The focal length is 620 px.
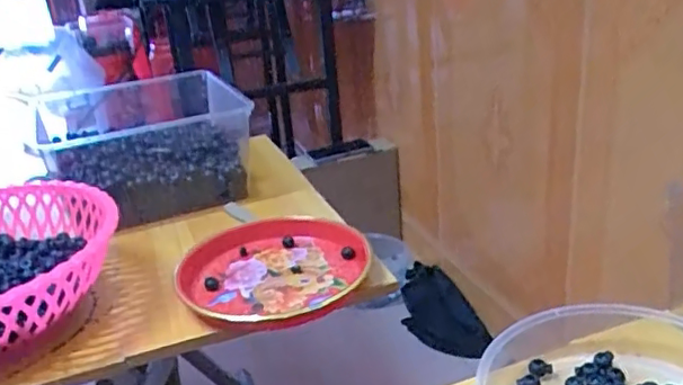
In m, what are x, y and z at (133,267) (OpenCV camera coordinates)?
(-0.260, 0.094, 0.782)

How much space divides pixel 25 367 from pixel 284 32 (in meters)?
1.670

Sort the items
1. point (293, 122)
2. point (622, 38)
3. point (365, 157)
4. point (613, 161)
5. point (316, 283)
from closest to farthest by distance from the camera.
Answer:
point (316, 283)
point (622, 38)
point (613, 161)
point (365, 157)
point (293, 122)

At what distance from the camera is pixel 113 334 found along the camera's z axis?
2.144 ft

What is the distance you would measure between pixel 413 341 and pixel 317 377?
0.841 ft

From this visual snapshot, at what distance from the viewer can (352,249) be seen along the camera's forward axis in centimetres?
75.0

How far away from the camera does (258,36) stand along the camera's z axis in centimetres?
216.1

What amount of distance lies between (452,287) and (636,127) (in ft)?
2.302

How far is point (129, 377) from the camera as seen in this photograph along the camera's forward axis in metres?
0.849

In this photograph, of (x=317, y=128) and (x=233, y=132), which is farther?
(x=317, y=128)

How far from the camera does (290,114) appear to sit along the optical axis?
7.505 feet

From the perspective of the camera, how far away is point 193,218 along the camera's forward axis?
2.905 ft

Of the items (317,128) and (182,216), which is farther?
(317,128)

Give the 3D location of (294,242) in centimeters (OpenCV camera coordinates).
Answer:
(-6.0, 6.4, 79.5)

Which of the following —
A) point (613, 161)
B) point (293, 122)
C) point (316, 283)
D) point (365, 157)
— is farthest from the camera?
point (293, 122)

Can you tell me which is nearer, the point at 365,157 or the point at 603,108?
the point at 603,108

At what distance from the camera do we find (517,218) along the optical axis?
4.596 ft

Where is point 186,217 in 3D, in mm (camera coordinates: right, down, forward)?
(-220, 36, 888)

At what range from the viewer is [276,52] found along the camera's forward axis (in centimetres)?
221.3

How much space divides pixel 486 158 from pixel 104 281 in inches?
32.93

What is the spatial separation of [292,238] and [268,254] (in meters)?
0.040

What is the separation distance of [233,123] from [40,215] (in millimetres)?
318

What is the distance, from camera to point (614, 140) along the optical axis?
3.040 feet
